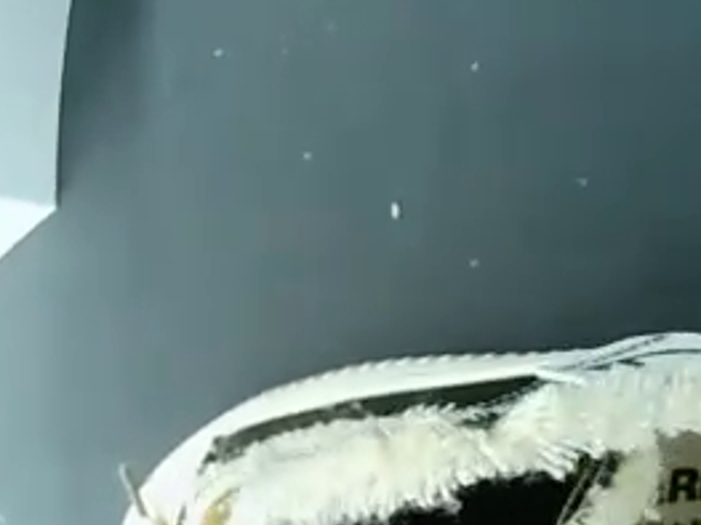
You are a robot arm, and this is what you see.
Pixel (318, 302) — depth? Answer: about 7.5 inches
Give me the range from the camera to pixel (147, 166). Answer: about 9.9 inches
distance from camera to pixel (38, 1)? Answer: about 12.2 inches
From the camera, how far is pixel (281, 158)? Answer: about 8.3 inches
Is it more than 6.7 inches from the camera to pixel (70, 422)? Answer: yes
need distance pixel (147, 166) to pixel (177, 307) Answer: about 2.9 inches
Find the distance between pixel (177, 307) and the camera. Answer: about 8.9 inches
